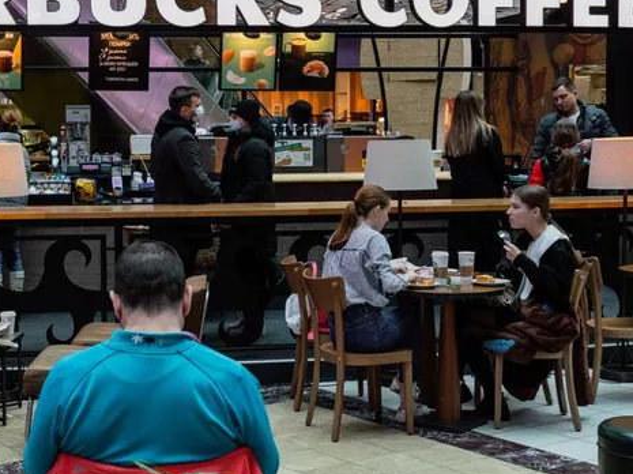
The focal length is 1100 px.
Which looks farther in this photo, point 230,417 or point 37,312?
point 37,312

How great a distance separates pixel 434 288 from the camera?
6.49 meters

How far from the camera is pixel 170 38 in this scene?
14.1 m

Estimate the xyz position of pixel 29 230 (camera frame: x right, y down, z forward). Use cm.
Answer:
(-260, -5, 979)

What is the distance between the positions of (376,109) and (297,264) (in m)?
11.8

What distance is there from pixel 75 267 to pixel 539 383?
522 centimetres

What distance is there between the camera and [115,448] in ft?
8.27

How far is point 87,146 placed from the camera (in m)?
11.5

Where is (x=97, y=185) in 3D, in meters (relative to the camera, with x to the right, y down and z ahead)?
(-2.20, -0.51, 10.90)

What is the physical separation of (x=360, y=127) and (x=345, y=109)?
9353mm

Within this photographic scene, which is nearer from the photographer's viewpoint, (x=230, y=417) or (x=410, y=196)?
(x=230, y=417)

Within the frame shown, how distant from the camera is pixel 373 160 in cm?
708

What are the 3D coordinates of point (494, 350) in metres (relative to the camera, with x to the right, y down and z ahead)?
(1.04, 0.66, 6.51)

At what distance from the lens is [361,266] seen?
6419 millimetres

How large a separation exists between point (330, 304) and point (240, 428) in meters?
3.68

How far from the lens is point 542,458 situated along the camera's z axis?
6006mm

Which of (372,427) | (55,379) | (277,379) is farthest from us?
(277,379)

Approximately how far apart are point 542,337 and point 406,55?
462 inches

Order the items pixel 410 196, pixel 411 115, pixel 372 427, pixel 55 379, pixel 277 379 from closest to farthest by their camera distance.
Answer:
pixel 55 379
pixel 372 427
pixel 277 379
pixel 410 196
pixel 411 115

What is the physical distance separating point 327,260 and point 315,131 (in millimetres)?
6465

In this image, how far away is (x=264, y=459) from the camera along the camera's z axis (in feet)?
8.79

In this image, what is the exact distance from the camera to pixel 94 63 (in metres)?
9.62

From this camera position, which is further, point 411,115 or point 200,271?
point 411,115
